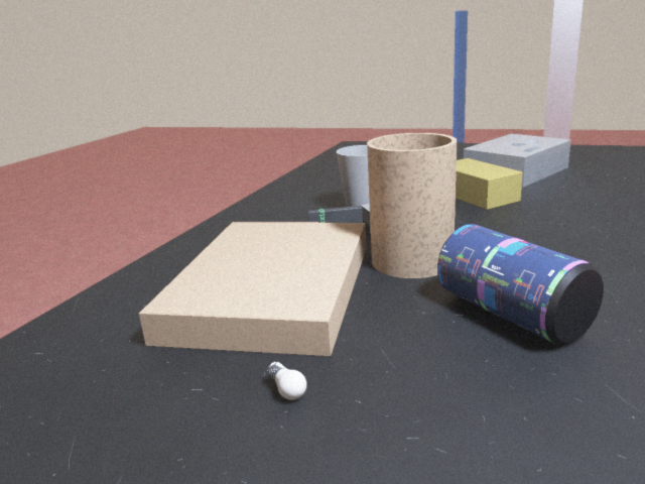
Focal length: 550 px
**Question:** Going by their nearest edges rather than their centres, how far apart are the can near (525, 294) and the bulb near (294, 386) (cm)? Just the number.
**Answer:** 16.5

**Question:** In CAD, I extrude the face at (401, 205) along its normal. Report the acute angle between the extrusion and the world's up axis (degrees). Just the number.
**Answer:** 90

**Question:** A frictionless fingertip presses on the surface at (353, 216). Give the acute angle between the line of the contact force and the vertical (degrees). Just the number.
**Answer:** 90

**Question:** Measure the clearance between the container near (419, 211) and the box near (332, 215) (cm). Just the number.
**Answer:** 9.1

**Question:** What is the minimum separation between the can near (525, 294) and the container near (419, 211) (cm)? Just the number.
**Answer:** 3.7

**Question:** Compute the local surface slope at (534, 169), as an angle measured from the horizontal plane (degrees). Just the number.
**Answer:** 90

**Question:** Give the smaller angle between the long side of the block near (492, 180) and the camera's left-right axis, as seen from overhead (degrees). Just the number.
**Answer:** 63

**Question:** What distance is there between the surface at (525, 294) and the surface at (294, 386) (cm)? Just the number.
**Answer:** 18.5

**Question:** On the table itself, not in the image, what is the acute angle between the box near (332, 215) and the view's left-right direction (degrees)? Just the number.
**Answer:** 5

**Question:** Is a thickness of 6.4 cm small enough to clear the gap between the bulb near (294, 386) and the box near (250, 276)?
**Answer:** no

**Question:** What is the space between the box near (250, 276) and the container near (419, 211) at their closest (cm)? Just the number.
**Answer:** 1.0

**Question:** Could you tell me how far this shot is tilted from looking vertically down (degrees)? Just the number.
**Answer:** 69

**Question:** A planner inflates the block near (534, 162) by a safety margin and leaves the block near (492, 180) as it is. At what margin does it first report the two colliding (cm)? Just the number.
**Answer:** 3.4

